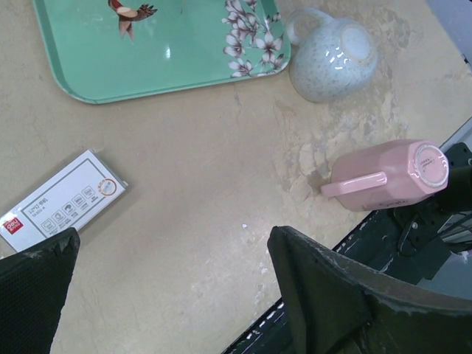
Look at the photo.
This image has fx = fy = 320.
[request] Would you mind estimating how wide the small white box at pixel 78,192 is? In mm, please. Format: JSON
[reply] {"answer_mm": 54}
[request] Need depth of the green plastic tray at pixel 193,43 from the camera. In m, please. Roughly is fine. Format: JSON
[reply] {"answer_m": 0.40}
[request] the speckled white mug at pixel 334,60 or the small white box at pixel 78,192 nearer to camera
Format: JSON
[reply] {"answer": "small white box"}
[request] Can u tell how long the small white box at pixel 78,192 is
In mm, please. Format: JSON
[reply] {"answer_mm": 110}
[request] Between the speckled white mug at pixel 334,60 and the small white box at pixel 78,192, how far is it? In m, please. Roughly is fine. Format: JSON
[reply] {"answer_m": 0.32}
